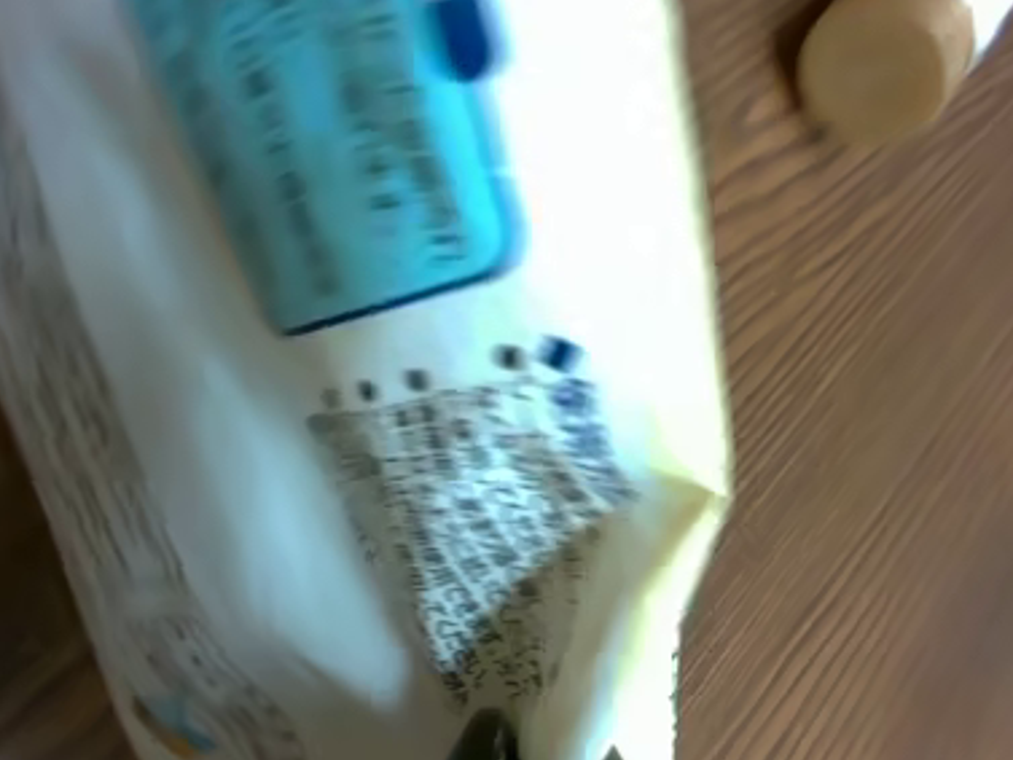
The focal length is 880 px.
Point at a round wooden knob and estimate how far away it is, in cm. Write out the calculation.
Position in the image: (885, 41)
Opposite edges: (825, 9), (949, 104)
Apparent size = sqrt((949 - 825)**2 + (104 - 9)**2) = 156 px
Physical size ~ 4.9 cm
Depth = focal length * physical size / apparent size = 880 * 4.9 / 156 = 27.6 cm
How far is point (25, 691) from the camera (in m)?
0.161
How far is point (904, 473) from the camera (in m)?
0.356
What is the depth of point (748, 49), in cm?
28.2
